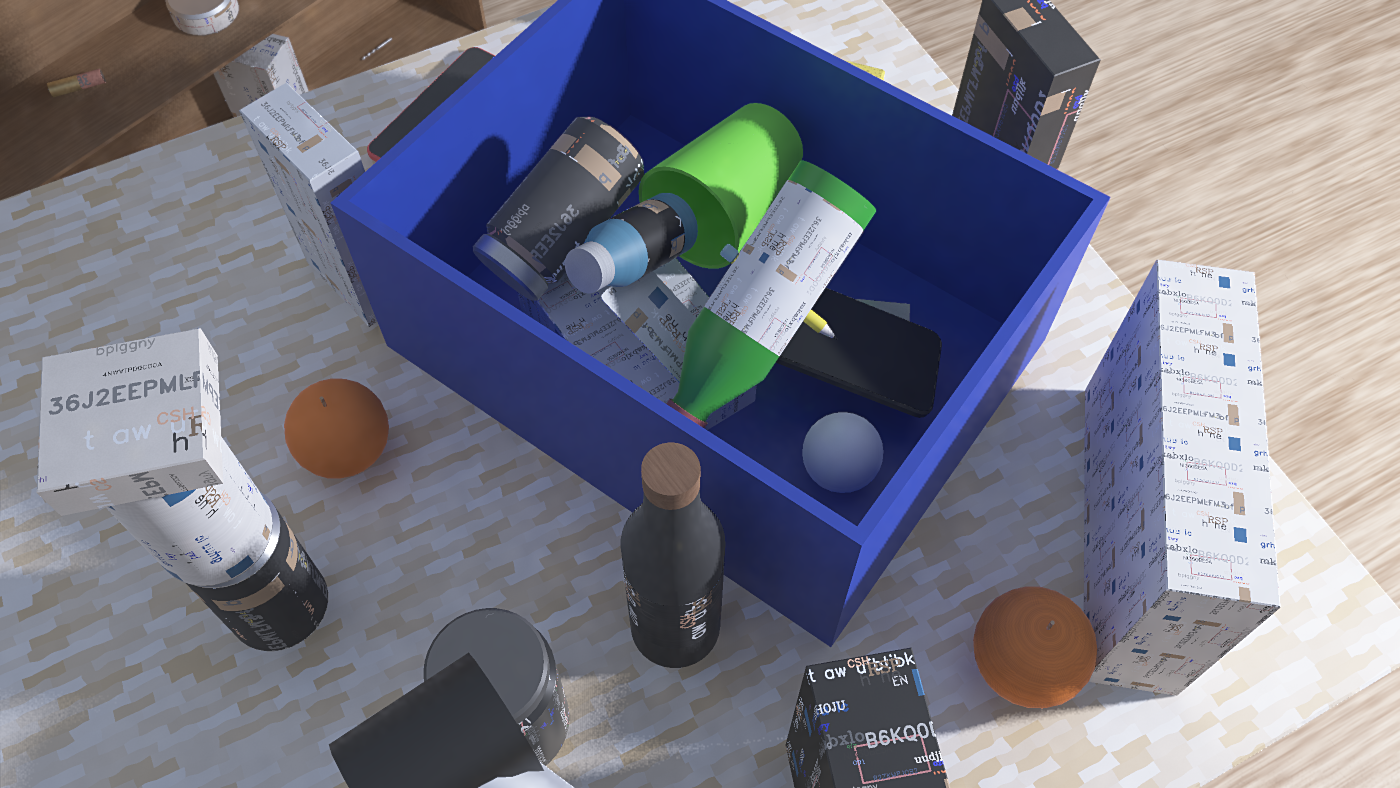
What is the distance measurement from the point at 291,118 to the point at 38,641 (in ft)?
1.261

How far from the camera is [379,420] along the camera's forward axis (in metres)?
0.848

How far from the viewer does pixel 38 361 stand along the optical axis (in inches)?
36.34

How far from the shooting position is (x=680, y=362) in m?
0.824

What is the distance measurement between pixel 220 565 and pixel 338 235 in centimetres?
26.1

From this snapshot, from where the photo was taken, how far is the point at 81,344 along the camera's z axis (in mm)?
931

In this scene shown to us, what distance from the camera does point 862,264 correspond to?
97.0 centimetres

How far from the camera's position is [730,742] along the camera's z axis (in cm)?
78.4

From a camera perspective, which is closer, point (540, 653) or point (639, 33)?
point (540, 653)

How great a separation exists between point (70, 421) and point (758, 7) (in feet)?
2.405

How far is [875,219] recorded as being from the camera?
94.5 cm

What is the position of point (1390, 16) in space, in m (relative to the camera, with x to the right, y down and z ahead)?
(1.126, -0.615, 2.008)

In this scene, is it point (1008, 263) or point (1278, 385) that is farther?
point (1278, 385)

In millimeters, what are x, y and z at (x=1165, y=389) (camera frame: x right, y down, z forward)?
(275, -3, 727)

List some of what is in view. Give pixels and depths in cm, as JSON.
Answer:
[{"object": "ball", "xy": [842, 452], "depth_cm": 82.7}, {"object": "box", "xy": [129, 422], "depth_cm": 58.9}]

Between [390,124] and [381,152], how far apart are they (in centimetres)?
3.1

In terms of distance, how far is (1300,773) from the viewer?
1.396 metres

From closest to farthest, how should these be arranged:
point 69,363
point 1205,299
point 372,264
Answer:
1. point 69,363
2. point 1205,299
3. point 372,264
